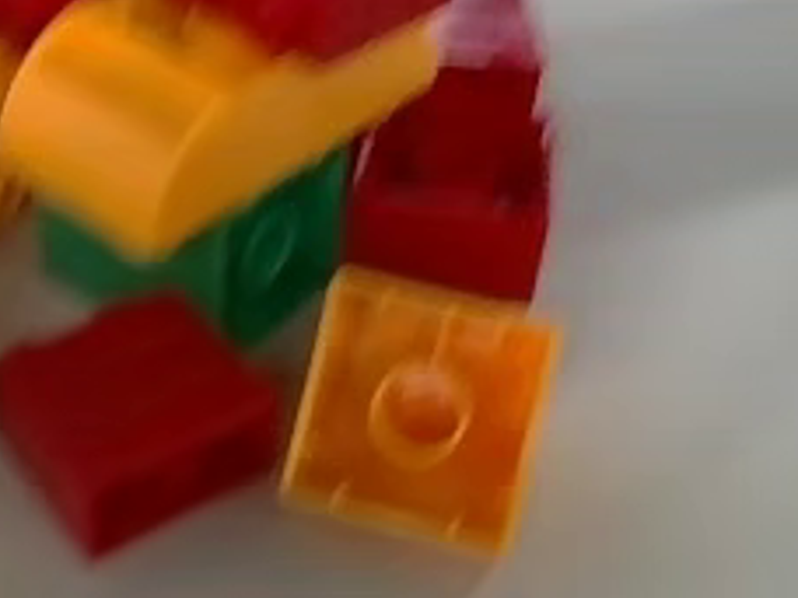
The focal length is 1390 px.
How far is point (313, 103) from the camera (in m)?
0.193
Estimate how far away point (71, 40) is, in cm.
18.8
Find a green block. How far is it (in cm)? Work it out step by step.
Location: (250, 274)
Endpoints: (74, 289), (338, 240)
Size in pixels = sqrt((338 - 74)^2 + (289 - 240)^2) = 269 px
Real size ≈ 4.3 cm
Depth = focal length * real size / size in pixels = 1390 * 4.3 / 269 = 22.2 cm
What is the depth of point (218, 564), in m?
0.189
